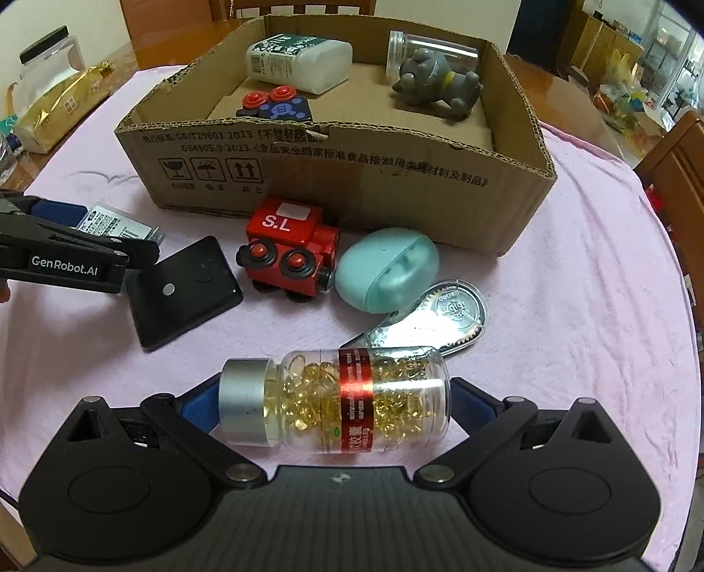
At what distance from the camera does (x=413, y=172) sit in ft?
0.479

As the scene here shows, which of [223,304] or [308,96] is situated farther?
[308,96]

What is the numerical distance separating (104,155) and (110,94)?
0.187 m

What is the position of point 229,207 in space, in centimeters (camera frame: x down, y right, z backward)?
(-6.1, -7.2, -19.7)

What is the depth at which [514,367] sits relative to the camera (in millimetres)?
165

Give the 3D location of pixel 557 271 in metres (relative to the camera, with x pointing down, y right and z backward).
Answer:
(-0.022, 0.152, -0.192)

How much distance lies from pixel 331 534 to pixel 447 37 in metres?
0.382

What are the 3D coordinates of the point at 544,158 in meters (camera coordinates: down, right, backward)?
(-0.075, 0.107, -0.135)

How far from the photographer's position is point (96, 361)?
0.520 ft

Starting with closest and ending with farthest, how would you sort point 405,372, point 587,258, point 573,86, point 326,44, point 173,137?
point 405,372 → point 173,137 → point 587,258 → point 326,44 → point 573,86

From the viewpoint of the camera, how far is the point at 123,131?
0.140m

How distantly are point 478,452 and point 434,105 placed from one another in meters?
0.282

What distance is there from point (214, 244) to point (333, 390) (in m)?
0.125

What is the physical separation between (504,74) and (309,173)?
0.649ft

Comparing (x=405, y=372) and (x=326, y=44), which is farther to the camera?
(x=326, y=44)

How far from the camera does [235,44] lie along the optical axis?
0.224m

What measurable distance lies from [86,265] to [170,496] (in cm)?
11.3

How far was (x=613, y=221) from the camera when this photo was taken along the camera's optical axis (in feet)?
0.708

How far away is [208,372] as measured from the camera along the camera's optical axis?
0.529 feet

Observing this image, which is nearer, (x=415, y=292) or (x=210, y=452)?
(x=210, y=452)

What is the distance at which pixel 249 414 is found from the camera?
0.108 metres

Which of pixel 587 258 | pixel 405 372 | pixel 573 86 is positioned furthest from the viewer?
pixel 573 86

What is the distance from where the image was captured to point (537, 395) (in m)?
0.157
